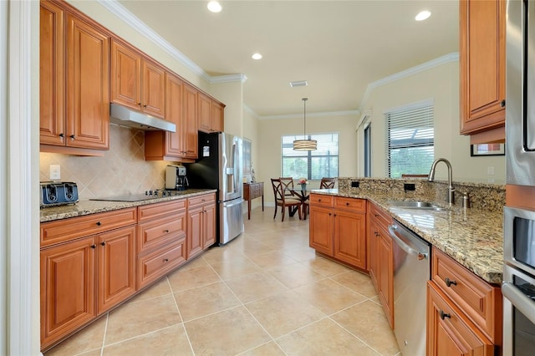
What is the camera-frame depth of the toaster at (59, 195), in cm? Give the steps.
Opposite edges: (39, 194), (78, 191)
Real span across the view ≈ 29.1 cm
Apparent span = √((78 − 39)² + (194 − 191)²) = 39 px
Focal length ≈ 240 px
Distance from the camera = focal length × real span / apparent span = 240 × 29.1 / 39 = 179.1 cm
